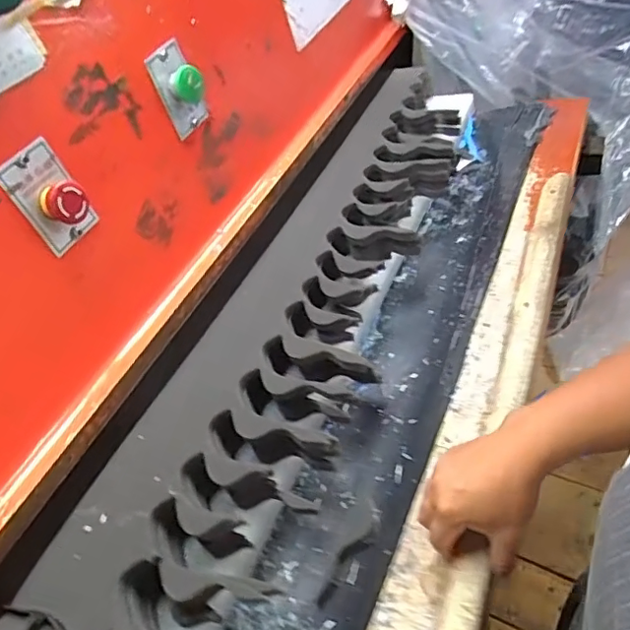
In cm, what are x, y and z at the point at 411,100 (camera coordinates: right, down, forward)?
(18.7, -40.2, 104.4)

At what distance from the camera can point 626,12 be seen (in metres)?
1.027

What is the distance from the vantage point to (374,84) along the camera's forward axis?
109.9 cm

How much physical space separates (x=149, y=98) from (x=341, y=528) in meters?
0.493

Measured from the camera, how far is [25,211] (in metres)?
0.503

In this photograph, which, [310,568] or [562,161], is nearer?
[310,568]

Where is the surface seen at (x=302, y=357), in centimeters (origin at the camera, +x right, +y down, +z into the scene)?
(-1.2, 5.0, 62.4)

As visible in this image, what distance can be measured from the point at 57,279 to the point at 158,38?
27.7cm

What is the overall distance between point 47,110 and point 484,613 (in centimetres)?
56.6

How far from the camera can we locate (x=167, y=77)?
0.619 metres

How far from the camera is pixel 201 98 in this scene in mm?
658

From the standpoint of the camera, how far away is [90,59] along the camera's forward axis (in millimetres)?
537

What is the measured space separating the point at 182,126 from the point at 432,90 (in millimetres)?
627

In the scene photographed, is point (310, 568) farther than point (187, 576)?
Yes

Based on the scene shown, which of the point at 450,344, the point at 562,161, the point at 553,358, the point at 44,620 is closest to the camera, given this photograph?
the point at 44,620

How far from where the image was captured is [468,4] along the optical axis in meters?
1.083

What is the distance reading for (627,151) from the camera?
1052 mm

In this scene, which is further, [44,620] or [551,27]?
[551,27]

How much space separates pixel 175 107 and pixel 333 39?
66.5 centimetres

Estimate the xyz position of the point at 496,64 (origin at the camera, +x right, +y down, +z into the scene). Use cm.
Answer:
(36.9, -50.3, 110.2)

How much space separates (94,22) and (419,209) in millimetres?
546

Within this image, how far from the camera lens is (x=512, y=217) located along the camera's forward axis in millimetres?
821

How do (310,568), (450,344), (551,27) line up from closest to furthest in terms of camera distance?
(310,568)
(450,344)
(551,27)
